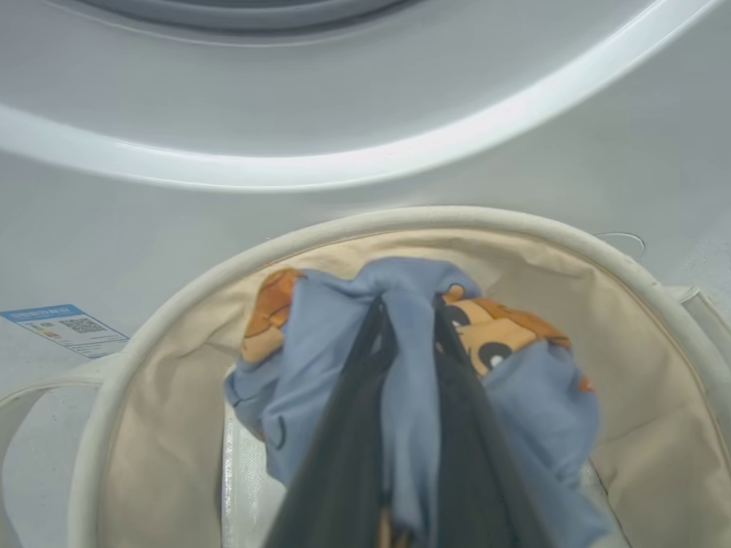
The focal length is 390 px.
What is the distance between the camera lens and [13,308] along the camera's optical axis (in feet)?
1.13

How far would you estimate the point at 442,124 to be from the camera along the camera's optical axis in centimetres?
22.2

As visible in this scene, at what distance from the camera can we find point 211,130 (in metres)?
0.22

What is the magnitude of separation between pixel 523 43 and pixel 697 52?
3.31 inches

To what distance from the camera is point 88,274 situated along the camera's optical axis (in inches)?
12.07

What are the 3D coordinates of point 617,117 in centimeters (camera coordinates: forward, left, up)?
(19.6, -13.7, 8.6)

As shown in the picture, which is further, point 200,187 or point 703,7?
point 200,187

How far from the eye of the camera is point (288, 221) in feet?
0.85

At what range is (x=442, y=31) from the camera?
179mm

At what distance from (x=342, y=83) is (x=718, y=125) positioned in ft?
0.72

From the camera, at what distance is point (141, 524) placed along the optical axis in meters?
0.24

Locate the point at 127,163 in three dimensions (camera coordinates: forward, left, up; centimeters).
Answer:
(22.9, 12.8, 6.0)

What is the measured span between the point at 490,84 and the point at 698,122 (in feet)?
0.41

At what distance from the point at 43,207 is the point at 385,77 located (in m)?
0.21

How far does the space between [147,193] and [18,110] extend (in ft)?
0.22

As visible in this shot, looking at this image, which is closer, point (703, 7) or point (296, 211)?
point (703, 7)

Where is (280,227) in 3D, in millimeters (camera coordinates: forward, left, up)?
(266, 55, 30)

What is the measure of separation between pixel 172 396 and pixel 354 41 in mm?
239

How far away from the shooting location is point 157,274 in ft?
1.02

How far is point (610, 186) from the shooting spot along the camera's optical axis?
24.3 centimetres
